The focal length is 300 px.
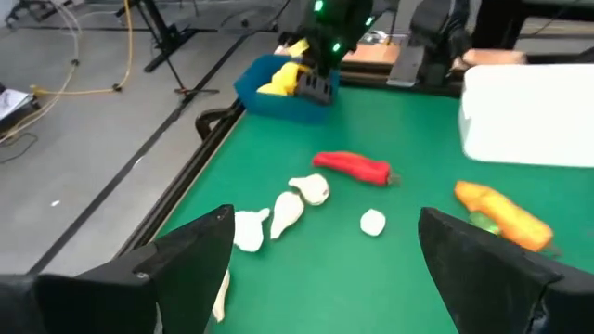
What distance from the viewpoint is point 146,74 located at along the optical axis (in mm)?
2396

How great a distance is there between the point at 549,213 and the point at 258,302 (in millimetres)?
396

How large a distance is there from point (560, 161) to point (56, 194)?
2186mm

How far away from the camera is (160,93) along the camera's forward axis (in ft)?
7.192

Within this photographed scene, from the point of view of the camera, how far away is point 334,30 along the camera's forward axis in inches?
16.31

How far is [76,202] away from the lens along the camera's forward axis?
1635mm

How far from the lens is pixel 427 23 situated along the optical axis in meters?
0.487

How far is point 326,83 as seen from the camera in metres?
0.456

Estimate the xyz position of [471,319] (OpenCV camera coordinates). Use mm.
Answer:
(46, 40, 79)

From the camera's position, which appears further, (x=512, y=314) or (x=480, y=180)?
(x=480, y=180)

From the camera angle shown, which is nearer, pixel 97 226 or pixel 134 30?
pixel 97 226

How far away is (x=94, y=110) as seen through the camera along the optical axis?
7.156 ft

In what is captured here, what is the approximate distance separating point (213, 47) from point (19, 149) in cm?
156.0

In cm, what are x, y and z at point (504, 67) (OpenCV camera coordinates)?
(31.5, -15.7, 45.8)

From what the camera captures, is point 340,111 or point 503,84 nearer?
point 503,84

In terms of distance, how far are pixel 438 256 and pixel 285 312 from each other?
0.314m

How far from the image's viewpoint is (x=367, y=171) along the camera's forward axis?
44.5cm

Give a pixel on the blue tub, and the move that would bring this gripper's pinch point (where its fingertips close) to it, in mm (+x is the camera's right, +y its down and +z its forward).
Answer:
[278,88], offset (-51, -177, 480)
